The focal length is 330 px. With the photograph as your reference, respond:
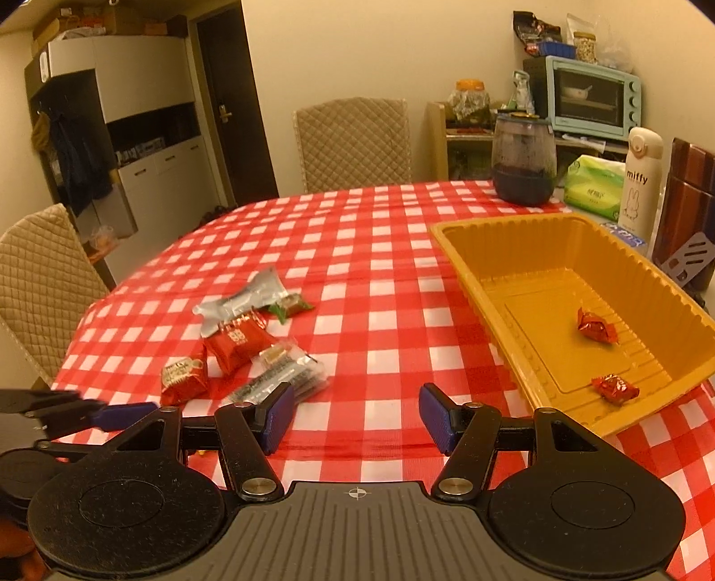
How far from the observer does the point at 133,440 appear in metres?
0.065

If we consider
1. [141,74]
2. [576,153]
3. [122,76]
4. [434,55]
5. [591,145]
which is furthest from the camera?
[141,74]

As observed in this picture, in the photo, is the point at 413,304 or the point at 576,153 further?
the point at 576,153

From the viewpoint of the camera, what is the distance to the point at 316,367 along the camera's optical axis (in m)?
0.266

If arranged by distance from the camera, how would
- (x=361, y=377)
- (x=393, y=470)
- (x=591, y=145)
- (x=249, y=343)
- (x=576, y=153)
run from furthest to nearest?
1. (x=576, y=153)
2. (x=591, y=145)
3. (x=249, y=343)
4. (x=361, y=377)
5. (x=393, y=470)

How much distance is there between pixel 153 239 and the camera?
2.167 metres

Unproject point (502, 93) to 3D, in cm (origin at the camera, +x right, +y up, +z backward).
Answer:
(61.6, 85.3, -115.6)

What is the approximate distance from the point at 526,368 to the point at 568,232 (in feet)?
0.866

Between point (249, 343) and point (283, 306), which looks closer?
point (249, 343)

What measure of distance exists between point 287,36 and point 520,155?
4.028 ft

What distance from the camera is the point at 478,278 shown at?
361mm

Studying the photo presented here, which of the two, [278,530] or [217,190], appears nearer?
[278,530]

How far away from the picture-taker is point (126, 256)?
6.196ft

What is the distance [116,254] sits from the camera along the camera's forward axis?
1792 mm

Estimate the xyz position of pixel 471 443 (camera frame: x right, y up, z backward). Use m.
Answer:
(0.028, -0.036, -0.072)

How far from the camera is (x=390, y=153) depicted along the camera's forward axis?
118.4 centimetres

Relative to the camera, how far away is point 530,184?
1.670ft

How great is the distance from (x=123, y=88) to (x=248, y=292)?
250.1 cm

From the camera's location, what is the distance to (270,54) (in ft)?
3.867

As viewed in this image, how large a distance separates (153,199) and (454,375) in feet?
8.563

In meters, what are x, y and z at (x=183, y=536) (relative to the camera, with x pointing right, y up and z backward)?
(-0.028, -0.039, -0.037)

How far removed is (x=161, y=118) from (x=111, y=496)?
3.141m

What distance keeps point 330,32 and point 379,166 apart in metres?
0.664
